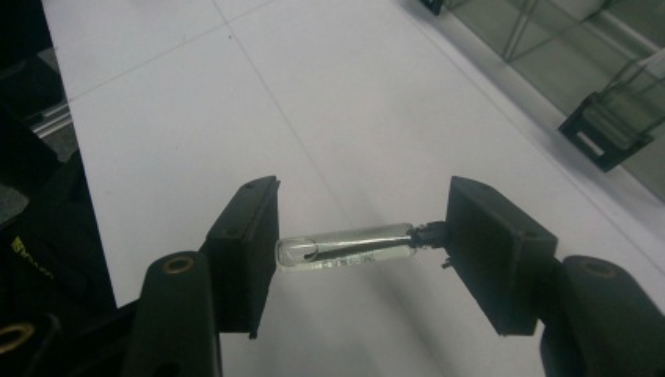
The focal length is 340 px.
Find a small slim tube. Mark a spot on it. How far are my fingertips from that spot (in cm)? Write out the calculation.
Where the fingertips would meet: at (358, 208), depth ~ 11.2 cm
Small slim tube: at (356, 247), depth ~ 8.2 cm
Forward = object depth - fingertip depth = 8.2 - 11.2 = -3.0 cm
Right of the fingertips ~ -0.3 cm
Down from the fingertips ~ 0.8 cm
Total distance = sqrt(forward**2 + right**2 + down**2) = sqrt((-3.0)**2 + (-0.3)**2 + 0.8**2) = 3.1 cm
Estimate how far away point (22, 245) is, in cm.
26.2
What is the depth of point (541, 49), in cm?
14.9
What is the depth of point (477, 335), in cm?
13.0
